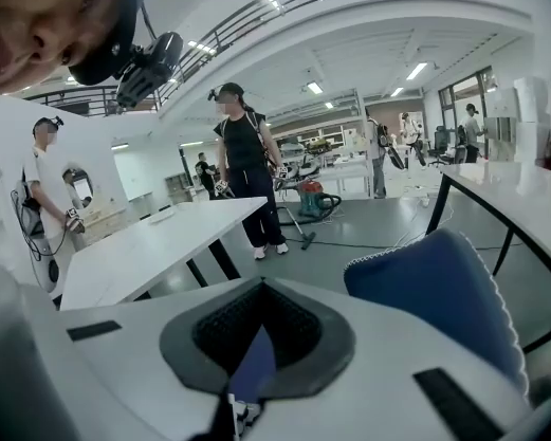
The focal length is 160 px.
Of the spot at x=288, y=246 and the spot at x=259, y=194, the more distant from the viewpoint is the spot at x=288, y=246.
Relative to the camera, the spot at x=175, y=97 sits at a depth of 2.62 m.
The image puts the spot at x=153, y=204 at a depth of 4.42 m.
Between the spot at x=268, y=59 and the spot at x=295, y=77, the one closer to the camera is the spot at x=268, y=59.
The image puts the spot at x=317, y=274 at a depth of 1.20 m.
Between the spot at x=317, y=274 and the spot at x=259, y=194, the distance is 0.79 m.
